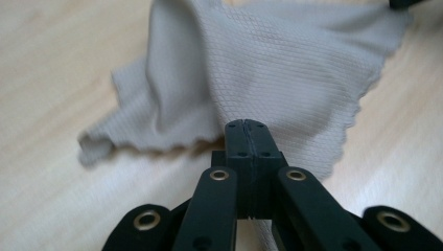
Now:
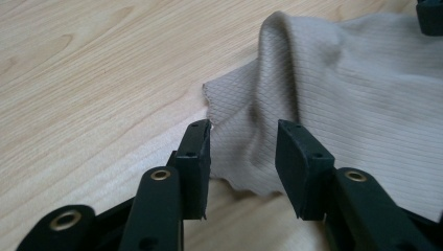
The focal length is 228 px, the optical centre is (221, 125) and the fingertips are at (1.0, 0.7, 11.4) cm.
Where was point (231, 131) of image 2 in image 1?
[135, 108]
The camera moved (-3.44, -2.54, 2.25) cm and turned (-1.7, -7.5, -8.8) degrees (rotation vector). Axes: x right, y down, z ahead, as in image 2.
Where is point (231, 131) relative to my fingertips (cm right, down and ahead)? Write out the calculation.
Same point in image 1: (135, 108)
Lens distortion: small
With the camera's turn undone = (135, 108) rotated by (1.7, 7.5, 8.8) degrees = (171, 92)
Parallax in x = 171 - 231 = -60 px
Pixels from centre = 171 - 221 = -50 px
Depth = (focal length × move right - pixels from centre × move ahead) / parallax = (228 × (-3.44) - (-50) × 2.25) / (-60) = (-784.32 - (-112.5)) / (-60) = -671.82 / (-60) = 11.2 cm
Right of the camera = (x - centre x) × depth / focal length = (231 - 221) × 11.2 / 228 = 0.5 cm
Down from the camera = (y - centre y) × depth / focal length = (131 - 125) × 11.2 / 228 = 0.3 cm
From the fingertips = (right, down, depth) - fingertips = (0.5, 0.3, 11.2) - (1.0, 0.7, 11.4) = (-0.5, -0.4, -0.2) cm
Between the fingers? yes
